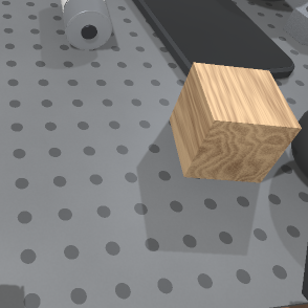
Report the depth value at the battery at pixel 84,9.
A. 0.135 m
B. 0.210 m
B.
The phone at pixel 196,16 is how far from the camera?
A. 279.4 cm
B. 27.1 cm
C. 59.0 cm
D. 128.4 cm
B.
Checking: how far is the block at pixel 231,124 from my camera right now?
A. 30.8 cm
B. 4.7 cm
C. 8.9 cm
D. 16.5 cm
D.
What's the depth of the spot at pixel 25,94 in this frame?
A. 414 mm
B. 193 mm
B.
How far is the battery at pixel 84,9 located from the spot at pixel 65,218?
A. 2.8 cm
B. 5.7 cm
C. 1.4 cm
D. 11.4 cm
D.
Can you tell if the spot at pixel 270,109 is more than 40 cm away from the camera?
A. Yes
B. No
B.
